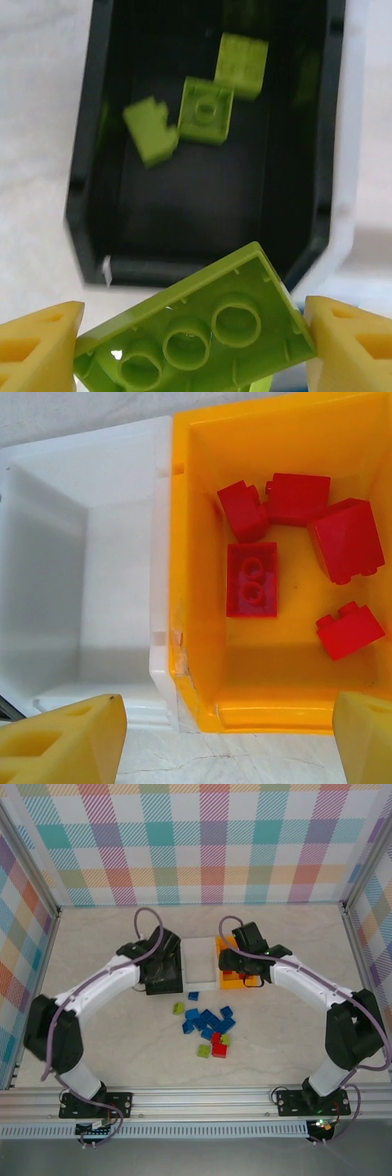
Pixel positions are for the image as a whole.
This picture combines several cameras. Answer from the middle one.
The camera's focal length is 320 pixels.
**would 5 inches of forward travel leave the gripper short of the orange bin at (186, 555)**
No.

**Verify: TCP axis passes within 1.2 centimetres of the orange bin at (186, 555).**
No.

